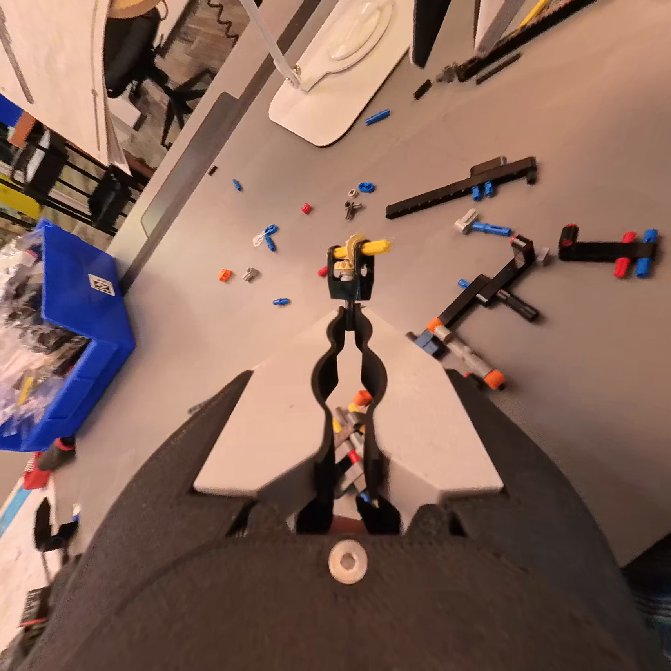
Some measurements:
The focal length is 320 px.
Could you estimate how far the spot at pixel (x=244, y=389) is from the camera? It's roughly 8.9 cm from the lens.
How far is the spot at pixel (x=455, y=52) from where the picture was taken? About 26.2 cm from the camera.
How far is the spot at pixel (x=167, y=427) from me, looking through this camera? About 35.3 cm.
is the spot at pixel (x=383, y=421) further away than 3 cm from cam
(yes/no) Yes
